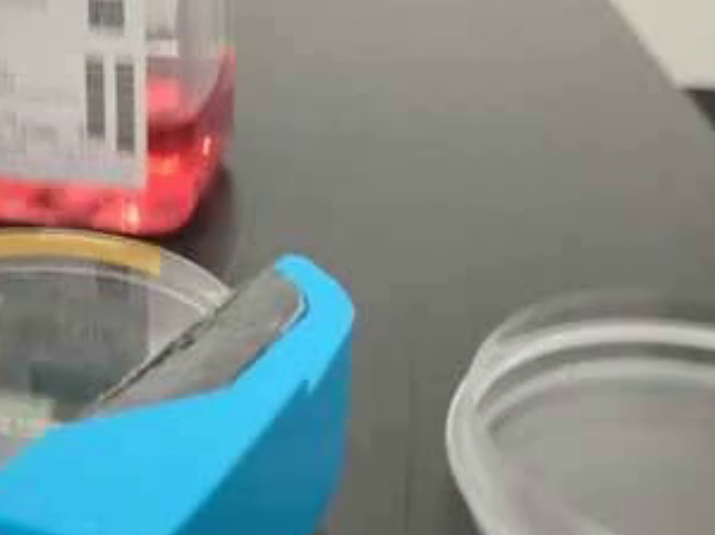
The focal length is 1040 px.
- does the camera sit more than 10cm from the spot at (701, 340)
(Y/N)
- Y.
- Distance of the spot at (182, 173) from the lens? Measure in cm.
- About 27.9cm.
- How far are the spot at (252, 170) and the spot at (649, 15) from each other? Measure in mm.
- About 807mm.
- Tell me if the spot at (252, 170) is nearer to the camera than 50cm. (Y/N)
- Y.
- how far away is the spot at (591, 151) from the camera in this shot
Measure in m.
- About 0.363m.
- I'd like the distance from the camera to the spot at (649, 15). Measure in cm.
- About 103.7cm.
